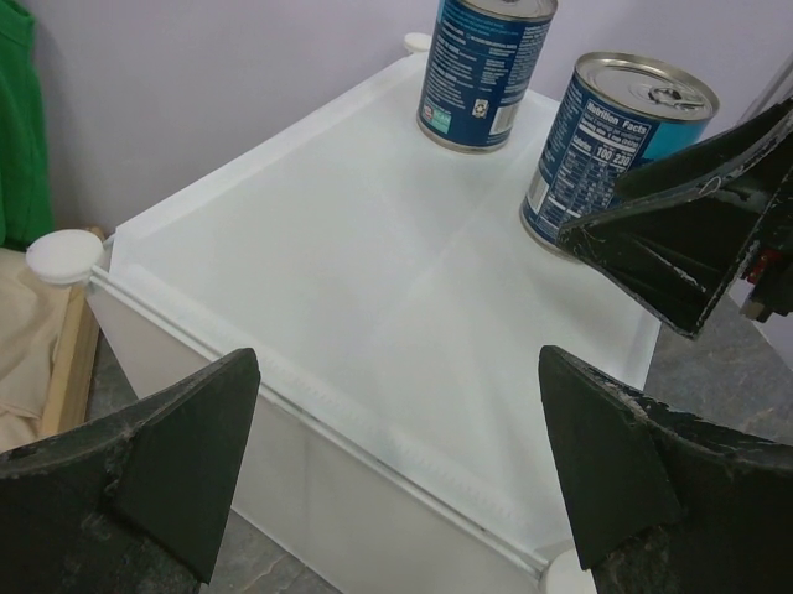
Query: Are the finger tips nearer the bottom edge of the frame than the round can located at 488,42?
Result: Yes.
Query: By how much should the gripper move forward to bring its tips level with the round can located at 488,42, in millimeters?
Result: Measured along the approach axis, the fingertips are short of the round can located at 488,42 by 268 mm.
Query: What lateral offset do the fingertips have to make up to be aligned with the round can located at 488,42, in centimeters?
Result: The lateral shift required before the jaws line up with the round can located at 488,42 is 6.3 cm right.
